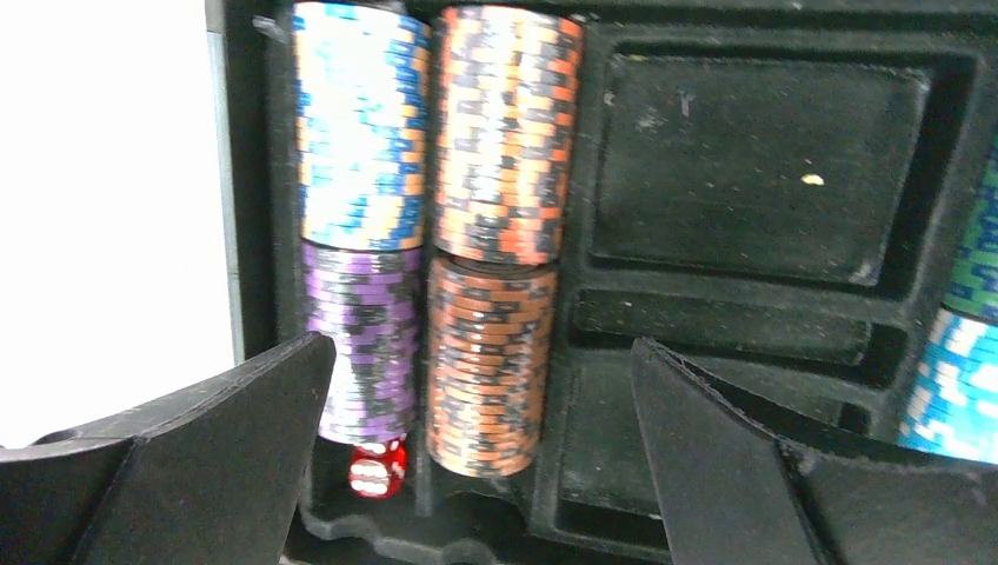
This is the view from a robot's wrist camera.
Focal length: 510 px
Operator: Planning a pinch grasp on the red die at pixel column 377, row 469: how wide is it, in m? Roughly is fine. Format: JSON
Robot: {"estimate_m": 0.02}
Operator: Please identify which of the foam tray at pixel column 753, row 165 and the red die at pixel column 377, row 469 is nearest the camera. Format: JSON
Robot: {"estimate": "foam tray"}
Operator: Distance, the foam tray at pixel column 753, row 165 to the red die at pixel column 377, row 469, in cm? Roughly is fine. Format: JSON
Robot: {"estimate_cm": 17}
